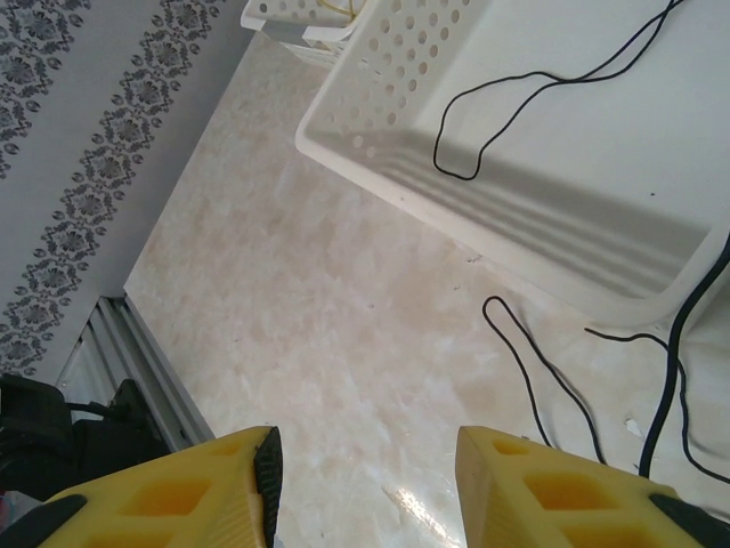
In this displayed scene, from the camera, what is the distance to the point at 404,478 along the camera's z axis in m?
0.269

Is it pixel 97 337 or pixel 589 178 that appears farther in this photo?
pixel 97 337

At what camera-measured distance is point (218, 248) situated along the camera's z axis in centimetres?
49.9

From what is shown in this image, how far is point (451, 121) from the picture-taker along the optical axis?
1.085ft

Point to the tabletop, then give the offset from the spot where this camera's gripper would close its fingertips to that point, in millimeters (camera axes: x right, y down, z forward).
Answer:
(286, 321), offset (-68, 1, 291)

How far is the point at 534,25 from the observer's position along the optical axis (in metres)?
0.307

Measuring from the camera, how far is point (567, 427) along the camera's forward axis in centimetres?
22.1

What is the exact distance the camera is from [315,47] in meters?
0.367

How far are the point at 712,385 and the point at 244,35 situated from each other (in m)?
0.721

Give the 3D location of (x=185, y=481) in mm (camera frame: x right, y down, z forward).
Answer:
(-29, 32, 71)

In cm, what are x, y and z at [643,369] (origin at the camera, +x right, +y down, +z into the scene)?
(13.0, 4.2, 20.8)

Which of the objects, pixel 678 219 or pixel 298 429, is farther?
pixel 298 429

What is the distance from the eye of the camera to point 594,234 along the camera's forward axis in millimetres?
240

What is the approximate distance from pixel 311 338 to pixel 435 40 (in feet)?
0.805

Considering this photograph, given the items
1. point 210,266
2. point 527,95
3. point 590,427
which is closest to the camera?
point 590,427

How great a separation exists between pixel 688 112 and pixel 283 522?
1.159 ft

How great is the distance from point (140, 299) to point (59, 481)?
258mm

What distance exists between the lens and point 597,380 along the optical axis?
219 mm
